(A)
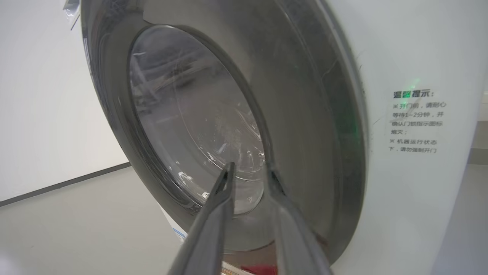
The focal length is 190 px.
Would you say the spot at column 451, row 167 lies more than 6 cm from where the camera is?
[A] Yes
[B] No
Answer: A
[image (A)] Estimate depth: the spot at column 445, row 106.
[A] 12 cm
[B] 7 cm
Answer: A
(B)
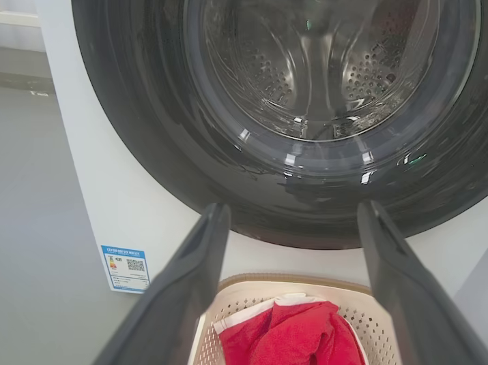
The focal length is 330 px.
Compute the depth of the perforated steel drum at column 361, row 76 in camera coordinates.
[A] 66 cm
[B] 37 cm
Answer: B
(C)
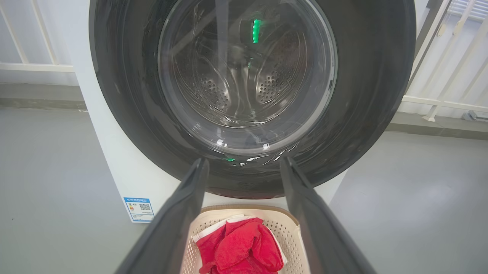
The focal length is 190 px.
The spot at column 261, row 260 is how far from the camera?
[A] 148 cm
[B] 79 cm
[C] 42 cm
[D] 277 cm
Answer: C
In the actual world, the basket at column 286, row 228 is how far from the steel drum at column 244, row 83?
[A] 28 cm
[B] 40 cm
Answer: B
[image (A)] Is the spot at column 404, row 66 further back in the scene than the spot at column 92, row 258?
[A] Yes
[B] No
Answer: B
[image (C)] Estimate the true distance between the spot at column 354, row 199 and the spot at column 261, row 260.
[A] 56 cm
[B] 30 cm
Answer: A
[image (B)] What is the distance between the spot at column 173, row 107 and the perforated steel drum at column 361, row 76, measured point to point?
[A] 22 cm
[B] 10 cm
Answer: A
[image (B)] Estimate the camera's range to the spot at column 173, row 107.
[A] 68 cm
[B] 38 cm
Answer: B
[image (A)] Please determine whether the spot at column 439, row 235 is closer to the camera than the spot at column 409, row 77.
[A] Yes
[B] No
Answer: B
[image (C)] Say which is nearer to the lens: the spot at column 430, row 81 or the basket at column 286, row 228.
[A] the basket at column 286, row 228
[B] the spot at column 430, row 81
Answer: A
